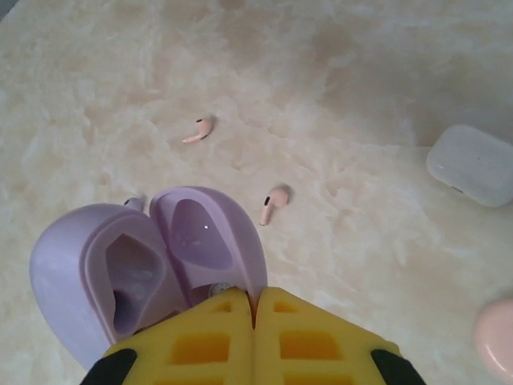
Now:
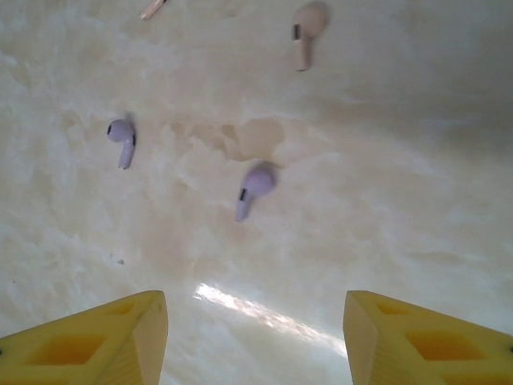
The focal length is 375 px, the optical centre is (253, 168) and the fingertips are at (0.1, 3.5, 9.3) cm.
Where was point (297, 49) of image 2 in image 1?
[264, 211]
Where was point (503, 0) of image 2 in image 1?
[389, 239]
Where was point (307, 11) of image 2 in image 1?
[279, 191]
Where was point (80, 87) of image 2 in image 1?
[122, 162]
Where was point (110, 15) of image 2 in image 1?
[165, 128]
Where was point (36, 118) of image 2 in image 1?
[82, 167]
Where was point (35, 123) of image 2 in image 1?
[79, 170]
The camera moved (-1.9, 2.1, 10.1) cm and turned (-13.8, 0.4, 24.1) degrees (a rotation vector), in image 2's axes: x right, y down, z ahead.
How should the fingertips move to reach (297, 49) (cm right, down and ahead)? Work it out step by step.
Match in image 1: (264, 211)
Lens distortion: small
Without the rotation = (264, 211) rotated by (13.8, -0.4, -24.1) degrees = (259, 115)
Parallax in y = 115 - 49 = 66 px
Pixels from centre = 115 - 168 = -53 px
Depth = (focal length * move down - pixels from centre * move ahead) / parallax = (375 * 2.1 - (-53) * 10.1) / 66 = (787.5 - (-535.3)) / 66 = 1322.8 / 66 = 20.0 cm
Right of the camera = (x - centre x) * depth / focal length = (297 - 253) * 20.0 / 375 = 2.3 cm
Down from the camera = (y - centre y) * depth / focal length = (49 - 168) * 20.0 / 375 = -6.3 cm
Offset = (right, down, depth) - fingertips = (2.3, -6.3, 20.0) - (0.1, 3.5, 9.3) = (2.2, -9.8, 10.7) cm
Is that point where the fingertips would close? no
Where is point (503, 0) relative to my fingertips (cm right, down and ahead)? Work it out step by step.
Match in image 1: (389, 239)
Lens distortion: small
Without the rotation = (389, 239) rotated by (13.8, -0.4, -24.1) degrees = (385, 89)
Parallax in x = 385 - 503 = -118 px
Pixels from centre = 385 - 253 = 132 px
Depth = (focal length * move right - pixels from centre * move ahead) / parallax = (375 * (-1.9) - 132 * 10.1) / (-118) = (-712.5 - 1333.2) / (-118) = -2045.7 / (-118) = 17.3 cm
Right of the camera ~ 11.7 cm
Down from the camera ~ -7.9 cm
Offset = (right, down, depth) - fingertips = (11.7, -7.9, 17.3) - (0.1, 3.5, 9.3) = (11.6, -11.4, 8.0) cm
Is that point where the fingertips would close? no
